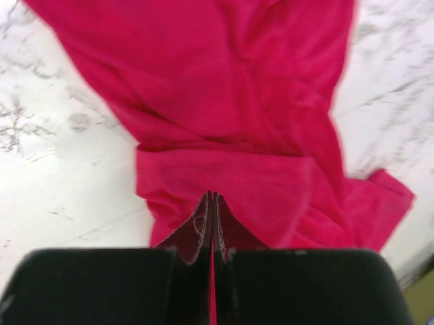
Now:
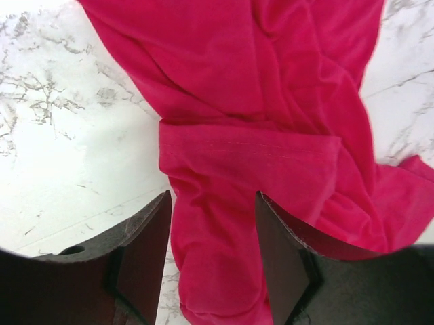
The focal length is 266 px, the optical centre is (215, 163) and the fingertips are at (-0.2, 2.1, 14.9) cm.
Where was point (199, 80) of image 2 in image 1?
[176, 106]
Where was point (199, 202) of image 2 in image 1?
[177, 223]
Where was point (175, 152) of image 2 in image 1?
[152, 177]
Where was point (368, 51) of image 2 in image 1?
[337, 75]
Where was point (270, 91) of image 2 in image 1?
[246, 114]
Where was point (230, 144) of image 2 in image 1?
[207, 168]
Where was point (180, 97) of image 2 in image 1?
[157, 123]
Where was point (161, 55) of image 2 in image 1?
[137, 82]
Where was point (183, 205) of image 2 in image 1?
[161, 227]
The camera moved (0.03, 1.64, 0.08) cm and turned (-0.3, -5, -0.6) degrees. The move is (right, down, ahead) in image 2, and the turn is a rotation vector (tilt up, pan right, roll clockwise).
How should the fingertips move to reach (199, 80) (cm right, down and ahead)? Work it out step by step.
In image 1: (176, 106)
Lens distortion: small
With the camera's turn undone = (176, 106) rotated by (0.3, 5, 0.6) degrees = (200, 105)
Parallax in y = 105 - 80 = 25 px
Pixels from centre = 105 - 163 = -58 px
Depth = (focal length * move down - pixels from centre * move ahead) / parallax = (266 * 1.64 - (-58) * 0.08) / 25 = (436.24 - (-4.64)) / 25 = 440.88 / 25 = 17.6 cm
Right of the camera = (x - centre x) * depth / focal length = (199 - 215) * 17.6 / 266 = -1.1 cm
Down from the camera = (y - centre y) * depth / focal length = (80 - 163) * 17.6 / 266 = -5.5 cm
From the fingertips = (right, down, depth) - fingertips = (-1.1, -5.5, 17.6) - (-0.2, 2.1, 14.9) = (-0.9, -7.6, 2.7) cm
Between the fingers? no
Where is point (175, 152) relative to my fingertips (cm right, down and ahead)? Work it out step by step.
In image 1: (152, 177)
Lens distortion: small
With the camera's turn undone = (152, 177) rotated by (0.3, 5, 0.6) degrees = (176, 175)
Parallax in y = 175 - 152 = 23 px
Pixels from centre = 175 - 163 = 12 px
Depth = (focal length * move down - pixels from centre * move ahead) / parallax = (266 * 1.64 - 12 * 0.08) / 23 = (436.24 - 0.96) / 23 = 435.28 / 23 = 18.9 cm
Right of the camera = (x - centre x) * depth / focal length = (175 - 215) * 18.9 / 266 = -2.8 cm
Down from the camera = (y - centre y) * depth / focal length = (152 - 163) * 18.9 / 266 = -0.8 cm
From the fingertips = (right, down, depth) - fingertips = (-2.8, -0.8, 18.9) - (-0.2, 2.1, 14.9) = (-2.6, -2.9, 4.0) cm
Between the fingers? no
